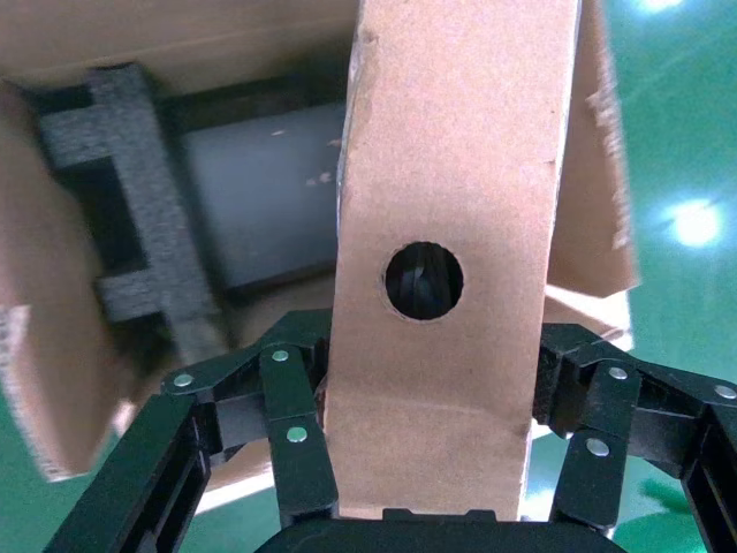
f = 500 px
Could you figure out which of point x=730, y=174 and the carton at x=9, y=289 is farther away? point x=730, y=174
Could you figure out which of point x=728, y=266 and point x=69, y=232 is farther away? point x=728, y=266
Could you figure out which of point x=734, y=91 and point x=124, y=43 is farther away? point x=734, y=91
I want to know how far point x=69, y=232 is from the carton at x=9, y=289. Measure in centimeters. around 12.6 cm
Estimate depth: point x=229, y=29. Measure in centimeters. around 39.0 cm
Estimate the camera's range to point x=61, y=47. Measure in centimeters. around 35.0 cm
